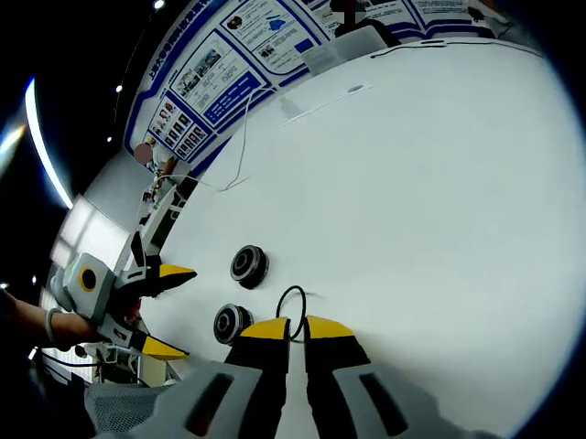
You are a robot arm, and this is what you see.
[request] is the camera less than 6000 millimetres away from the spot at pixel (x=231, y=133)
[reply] yes
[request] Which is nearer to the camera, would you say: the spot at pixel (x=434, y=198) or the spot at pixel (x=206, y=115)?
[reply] the spot at pixel (x=434, y=198)
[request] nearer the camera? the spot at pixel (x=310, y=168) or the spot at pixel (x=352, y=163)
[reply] the spot at pixel (x=352, y=163)
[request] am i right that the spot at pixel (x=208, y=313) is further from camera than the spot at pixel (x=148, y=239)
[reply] no
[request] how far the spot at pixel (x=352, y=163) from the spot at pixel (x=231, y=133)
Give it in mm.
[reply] 2768 millimetres
